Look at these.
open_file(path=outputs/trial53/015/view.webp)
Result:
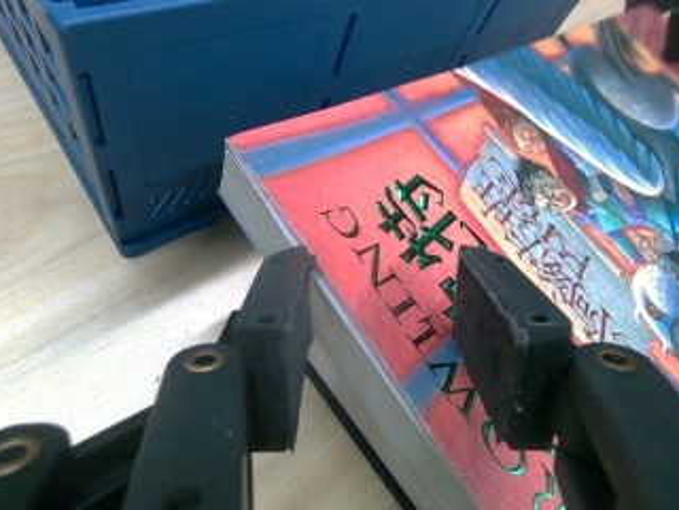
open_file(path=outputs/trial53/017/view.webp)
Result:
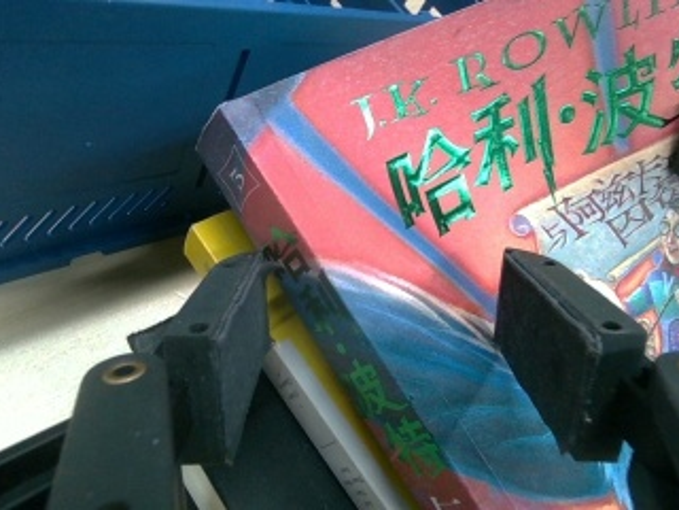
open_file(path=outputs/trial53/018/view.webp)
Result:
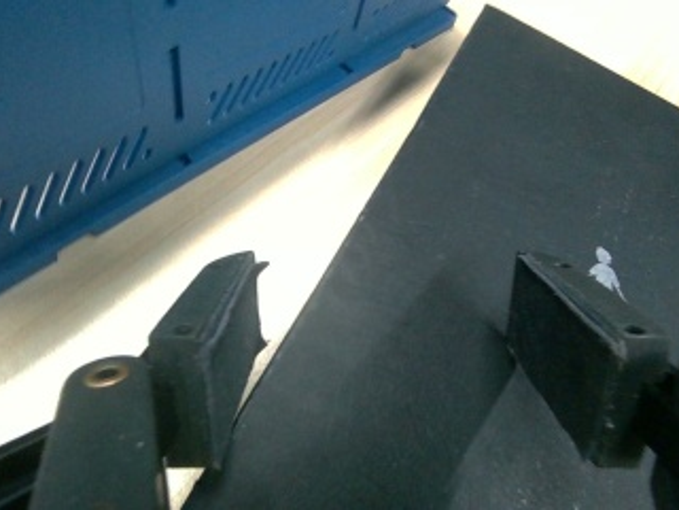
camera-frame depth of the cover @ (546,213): 12.3 cm
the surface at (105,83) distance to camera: 10.4 cm
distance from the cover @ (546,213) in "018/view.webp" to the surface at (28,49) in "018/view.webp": 12.3 cm
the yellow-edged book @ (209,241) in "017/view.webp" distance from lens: 10.6 cm
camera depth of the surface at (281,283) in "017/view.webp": 10.3 cm
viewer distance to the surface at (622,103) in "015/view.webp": 18.6 cm
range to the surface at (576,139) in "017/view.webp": 13.3 cm
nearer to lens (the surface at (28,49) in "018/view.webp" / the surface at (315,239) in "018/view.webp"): the surface at (28,49) in "018/view.webp"
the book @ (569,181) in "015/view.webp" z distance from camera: 14.2 cm
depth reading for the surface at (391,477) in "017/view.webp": 11.9 cm
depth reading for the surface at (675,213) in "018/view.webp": 14.4 cm
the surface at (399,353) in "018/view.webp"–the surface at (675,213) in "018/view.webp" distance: 11.4 cm
